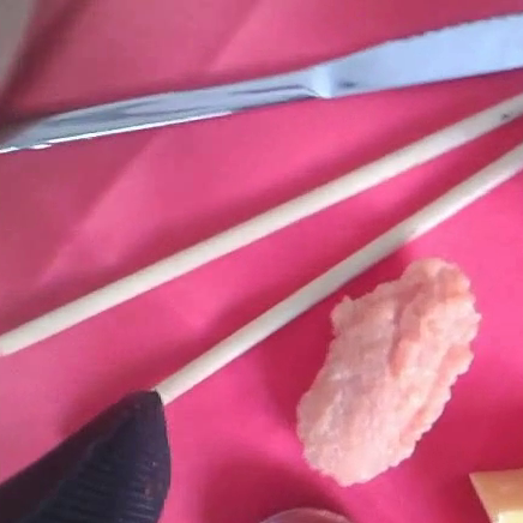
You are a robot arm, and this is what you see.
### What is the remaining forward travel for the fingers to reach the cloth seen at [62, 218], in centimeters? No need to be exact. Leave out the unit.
9

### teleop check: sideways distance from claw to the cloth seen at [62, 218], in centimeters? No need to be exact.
left by 9

